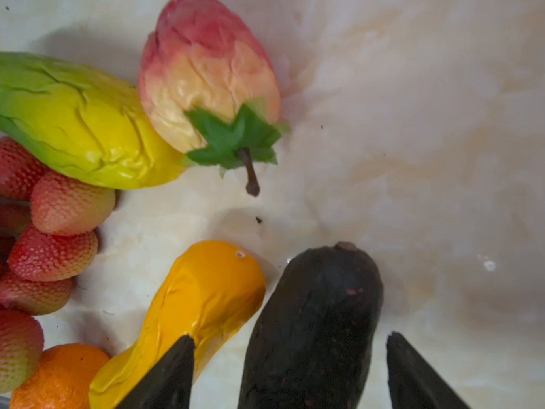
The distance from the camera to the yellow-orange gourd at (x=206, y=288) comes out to 11.5 cm.
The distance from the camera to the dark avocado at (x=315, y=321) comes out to 9.0 cm.
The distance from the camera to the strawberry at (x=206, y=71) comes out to 8.4 cm.
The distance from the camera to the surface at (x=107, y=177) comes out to 11.9 cm.
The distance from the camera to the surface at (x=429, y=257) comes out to 11.1 cm.
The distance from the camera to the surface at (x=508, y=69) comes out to 9.0 cm.
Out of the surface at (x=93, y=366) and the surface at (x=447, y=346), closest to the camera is the surface at (x=447, y=346).
